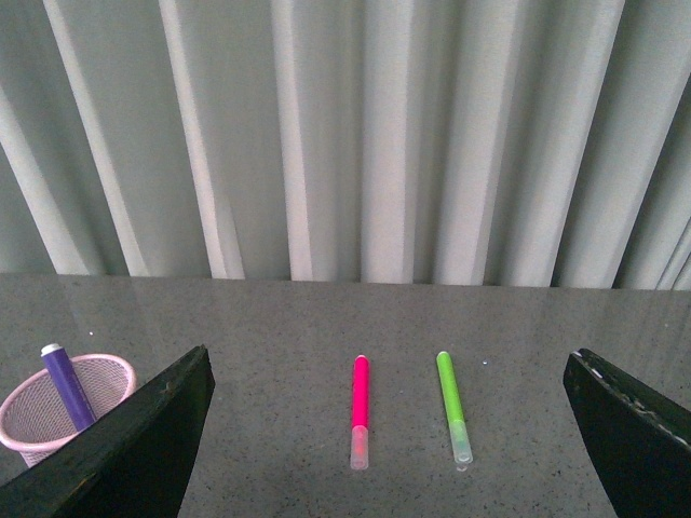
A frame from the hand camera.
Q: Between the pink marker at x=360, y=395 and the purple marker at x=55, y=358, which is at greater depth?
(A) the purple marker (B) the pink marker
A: B
